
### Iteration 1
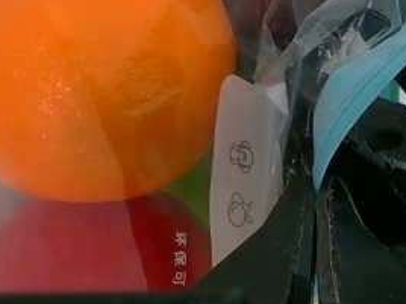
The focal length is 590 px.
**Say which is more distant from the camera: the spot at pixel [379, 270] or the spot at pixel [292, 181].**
Probably the spot at pixel [292, 181].

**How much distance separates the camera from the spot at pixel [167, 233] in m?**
0.183 m from the camera.

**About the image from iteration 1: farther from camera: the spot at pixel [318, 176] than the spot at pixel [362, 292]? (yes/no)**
yes


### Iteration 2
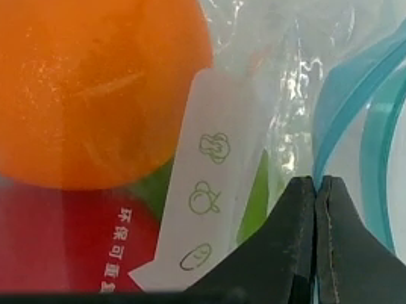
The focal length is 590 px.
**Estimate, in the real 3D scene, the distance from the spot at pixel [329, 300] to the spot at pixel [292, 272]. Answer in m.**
I'd say 0.012 m.

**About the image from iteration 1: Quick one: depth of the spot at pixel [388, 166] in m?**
That's 0.127 m.

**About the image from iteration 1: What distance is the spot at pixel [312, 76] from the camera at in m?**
It's 0.152 m away.

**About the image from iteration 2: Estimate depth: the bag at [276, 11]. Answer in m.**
Looks like 0.237 m.

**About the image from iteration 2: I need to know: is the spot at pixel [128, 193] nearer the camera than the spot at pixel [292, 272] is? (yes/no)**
no

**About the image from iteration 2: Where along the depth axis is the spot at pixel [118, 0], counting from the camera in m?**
Somewhere near 0.168 m.

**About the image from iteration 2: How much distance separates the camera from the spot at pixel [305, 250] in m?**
The camera is 0.097 m from the spot at pixel [305, 250].

